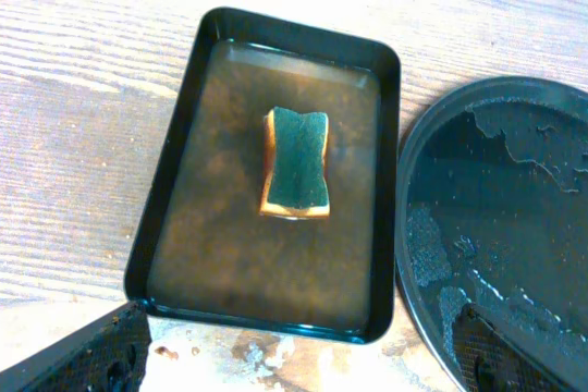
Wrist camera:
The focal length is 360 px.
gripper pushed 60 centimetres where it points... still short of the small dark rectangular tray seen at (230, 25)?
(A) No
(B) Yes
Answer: (A)
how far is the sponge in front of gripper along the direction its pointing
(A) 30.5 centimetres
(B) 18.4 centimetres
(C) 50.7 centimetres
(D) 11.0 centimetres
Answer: (B)
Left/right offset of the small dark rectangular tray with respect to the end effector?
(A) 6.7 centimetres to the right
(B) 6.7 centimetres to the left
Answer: (B)
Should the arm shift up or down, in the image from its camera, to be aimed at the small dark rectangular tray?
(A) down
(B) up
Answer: (B)
